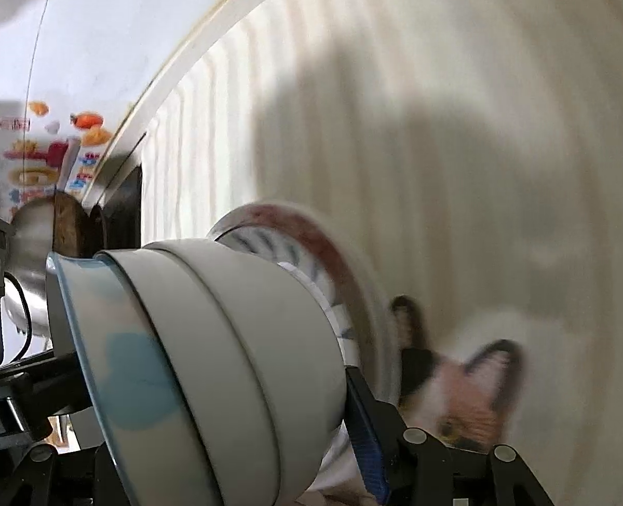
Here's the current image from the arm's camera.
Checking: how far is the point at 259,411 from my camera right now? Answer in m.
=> 0.071
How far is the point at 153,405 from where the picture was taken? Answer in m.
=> 0.054
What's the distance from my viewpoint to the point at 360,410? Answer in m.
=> 0.093
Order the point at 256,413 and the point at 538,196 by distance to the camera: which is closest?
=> point at 256,413
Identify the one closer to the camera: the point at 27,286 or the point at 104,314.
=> point at 104,314
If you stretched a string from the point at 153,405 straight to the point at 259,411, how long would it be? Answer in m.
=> 0.027
